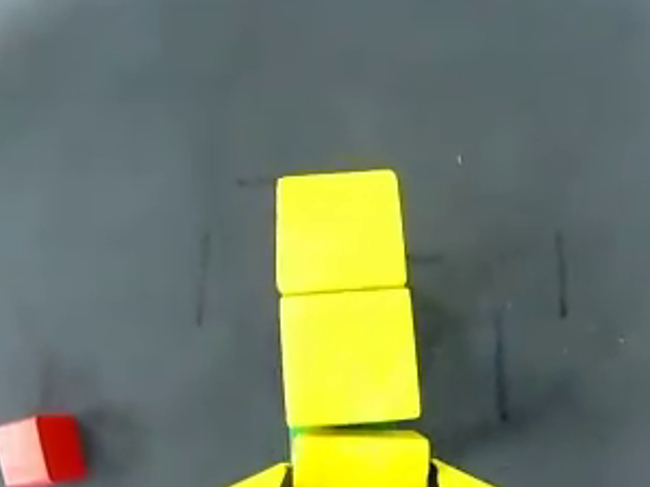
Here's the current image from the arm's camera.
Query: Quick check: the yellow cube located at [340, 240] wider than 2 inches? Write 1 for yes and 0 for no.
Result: 0
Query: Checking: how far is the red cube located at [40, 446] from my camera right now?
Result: 5.8 inches
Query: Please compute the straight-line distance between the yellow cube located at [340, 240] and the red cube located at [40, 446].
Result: 6.1 inches
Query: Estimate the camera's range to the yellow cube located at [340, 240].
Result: 4.3 inches
